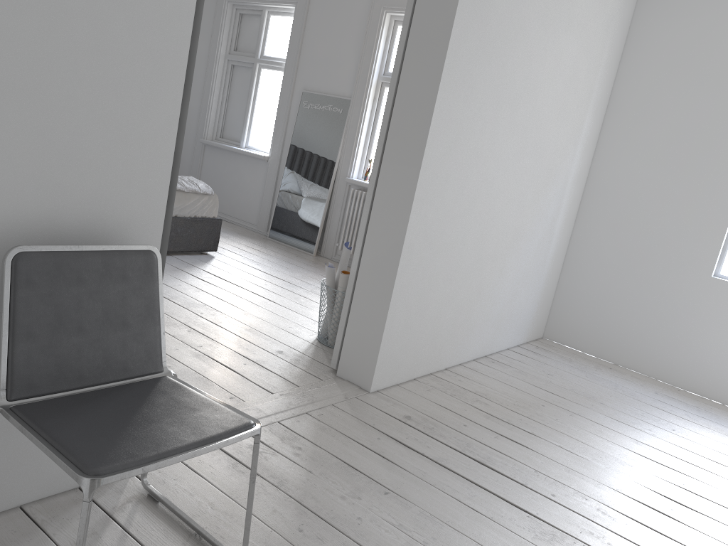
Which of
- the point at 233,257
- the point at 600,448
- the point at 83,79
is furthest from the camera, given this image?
the point at 233,257

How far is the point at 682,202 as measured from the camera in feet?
14.2

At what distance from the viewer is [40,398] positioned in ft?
5.00

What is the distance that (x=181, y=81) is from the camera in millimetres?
1812

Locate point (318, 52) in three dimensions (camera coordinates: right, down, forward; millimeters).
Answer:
(-454, -2162, 6237)

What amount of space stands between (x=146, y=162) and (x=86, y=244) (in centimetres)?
31

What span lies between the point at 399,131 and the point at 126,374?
1770 mm

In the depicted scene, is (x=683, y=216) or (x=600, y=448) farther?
(x=683, y=216)

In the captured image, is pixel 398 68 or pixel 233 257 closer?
pixel 398 68

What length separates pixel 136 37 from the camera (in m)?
1.67

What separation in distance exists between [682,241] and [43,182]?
406cm

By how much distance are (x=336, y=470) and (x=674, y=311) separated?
3070mm

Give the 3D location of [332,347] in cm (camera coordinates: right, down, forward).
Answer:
(-18, 45, 367)

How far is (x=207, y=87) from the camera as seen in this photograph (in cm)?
722

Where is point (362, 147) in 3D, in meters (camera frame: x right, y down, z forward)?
(-0.01, -1.18, 6.02)

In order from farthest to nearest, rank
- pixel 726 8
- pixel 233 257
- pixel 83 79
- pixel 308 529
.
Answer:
pixel 233 257 > pixel 726 8 > pixel 308 529 > pixel 83 79

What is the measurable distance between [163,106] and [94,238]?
1.37ft

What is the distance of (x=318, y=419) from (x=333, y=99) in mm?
4099

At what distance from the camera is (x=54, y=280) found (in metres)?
1.54

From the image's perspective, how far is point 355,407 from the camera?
2929mm

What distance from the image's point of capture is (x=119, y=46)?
1.64 meters

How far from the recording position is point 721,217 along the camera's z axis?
419 cm

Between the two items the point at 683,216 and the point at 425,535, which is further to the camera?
the point at 683,216
